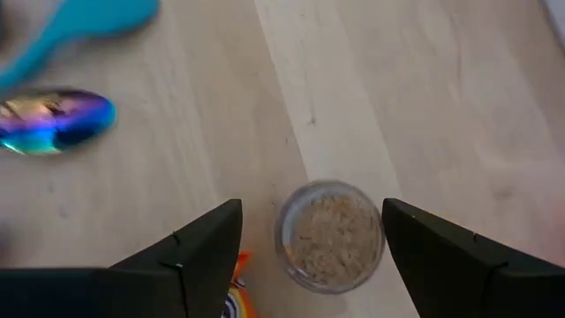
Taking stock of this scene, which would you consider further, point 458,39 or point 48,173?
point 458,39

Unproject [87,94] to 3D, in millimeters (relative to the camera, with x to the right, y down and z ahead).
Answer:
(-106, -36, 153)

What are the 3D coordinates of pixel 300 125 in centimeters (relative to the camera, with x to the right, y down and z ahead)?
(0.9, -1.9, 15.8)

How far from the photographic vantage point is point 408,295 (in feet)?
0.473

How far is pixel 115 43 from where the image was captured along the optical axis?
163 mm

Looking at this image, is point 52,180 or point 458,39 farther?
point 458,39

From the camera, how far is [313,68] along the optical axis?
0.164 m

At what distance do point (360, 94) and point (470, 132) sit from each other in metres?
0.066

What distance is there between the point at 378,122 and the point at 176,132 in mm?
112

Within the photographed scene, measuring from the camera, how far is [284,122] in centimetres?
15.8

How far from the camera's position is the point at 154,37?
16.4 cm

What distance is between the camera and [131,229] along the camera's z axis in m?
0.145

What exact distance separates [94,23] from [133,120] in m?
0.057

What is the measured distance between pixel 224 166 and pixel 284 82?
58 millimetres

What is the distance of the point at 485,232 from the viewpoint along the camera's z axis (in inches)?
5.94

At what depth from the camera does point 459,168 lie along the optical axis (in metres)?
0.157
